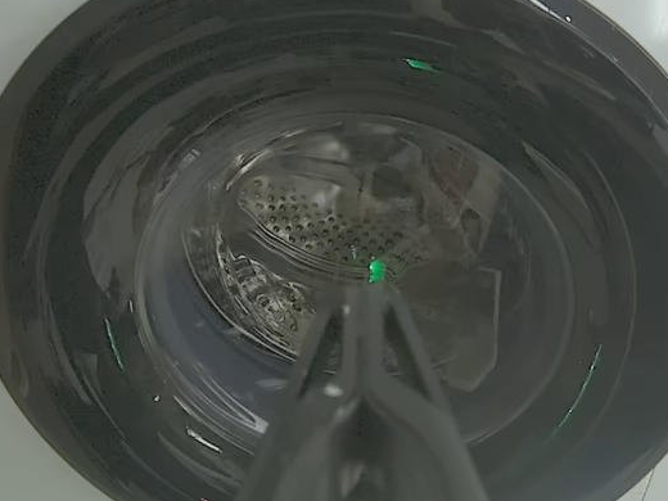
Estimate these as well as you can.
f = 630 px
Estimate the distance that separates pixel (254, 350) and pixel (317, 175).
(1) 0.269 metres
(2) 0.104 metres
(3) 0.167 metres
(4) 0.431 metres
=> (3)
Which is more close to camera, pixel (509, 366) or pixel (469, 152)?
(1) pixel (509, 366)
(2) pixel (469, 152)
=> (2)
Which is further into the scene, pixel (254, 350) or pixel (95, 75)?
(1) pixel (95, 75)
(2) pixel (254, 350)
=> (2)
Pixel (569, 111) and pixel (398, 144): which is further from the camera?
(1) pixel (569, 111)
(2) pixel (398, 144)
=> (2)
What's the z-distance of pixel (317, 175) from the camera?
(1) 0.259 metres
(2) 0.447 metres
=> (2)
